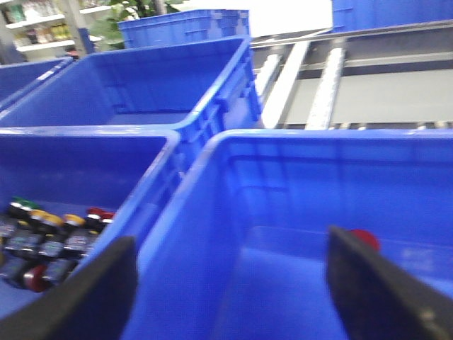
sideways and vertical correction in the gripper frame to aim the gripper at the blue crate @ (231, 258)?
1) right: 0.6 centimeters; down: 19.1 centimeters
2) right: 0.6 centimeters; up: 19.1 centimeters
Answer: 1
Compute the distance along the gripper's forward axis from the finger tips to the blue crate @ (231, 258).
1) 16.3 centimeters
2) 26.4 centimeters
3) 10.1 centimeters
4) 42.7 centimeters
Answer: 2
